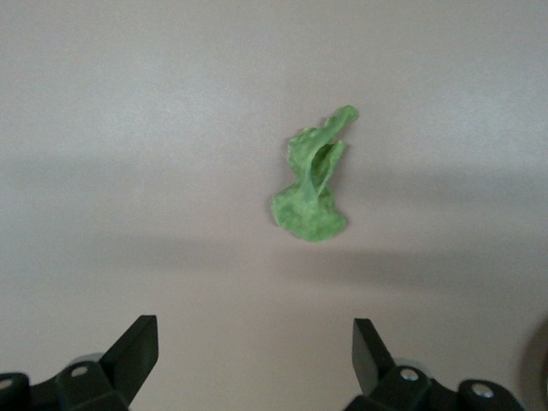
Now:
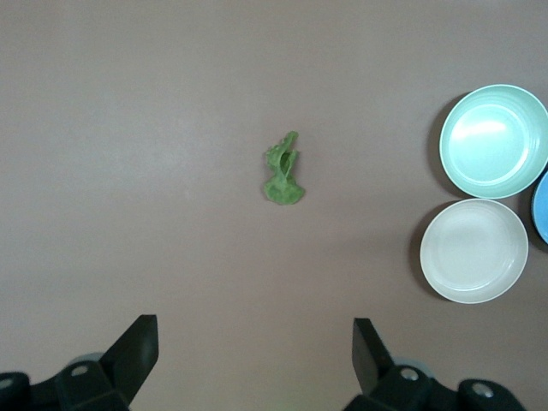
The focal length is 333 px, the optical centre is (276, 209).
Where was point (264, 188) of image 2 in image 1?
[271, 204]
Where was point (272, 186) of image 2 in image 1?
[288, 204]
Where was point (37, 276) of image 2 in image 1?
out of view
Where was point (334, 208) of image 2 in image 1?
[396, 262]
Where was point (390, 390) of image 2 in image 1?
on the gripper
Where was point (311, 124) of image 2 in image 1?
[384, 97]
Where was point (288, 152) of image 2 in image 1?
[330, 144]
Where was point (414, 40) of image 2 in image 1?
out of view
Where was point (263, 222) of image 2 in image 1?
[262, 263]
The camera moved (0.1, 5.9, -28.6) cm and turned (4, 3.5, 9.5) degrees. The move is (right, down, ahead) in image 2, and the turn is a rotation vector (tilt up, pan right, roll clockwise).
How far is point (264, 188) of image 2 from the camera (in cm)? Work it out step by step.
Match in image 1: (271, 204)
Lens distortion: small
Without the rotation = (271, 204) rotated by (-4, -3.5, -9.5) degrees = (252, 230)
Parallax in y = 230 − 188 = 42 px
Pixels from centre = 230 − 209 = 21 px
Depth = (focal length × move down − pixels from centre × move ahead) ÷ parallax = (333 × 5.9 − 21 × (-28.6)) ÷ 42 = (1964.7 − (-600.6)) ÷ 42 = 2565.3 ÷ 42 = 61.1 cm
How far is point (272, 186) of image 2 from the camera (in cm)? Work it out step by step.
Match in image 1: (288, 204)
Lens distortion: small
Without the rotation = (288, 204) rotated by (-4, -3.5, -9.5) degrees = (269, 227)
Parallax in y = 227 − 186 = 41 px
Pixels from centre = 227 − 209 = 18 px
Depth = (focal length × move down − pixels from centre × move ahead) ÷ parallax = (333 × 5.9 − 18 × (-28.6)) ÷ 41 = (1964.7 − (-514.8)) ÷ 41 = 2479.5 ÷ 41 = 60.5 cm
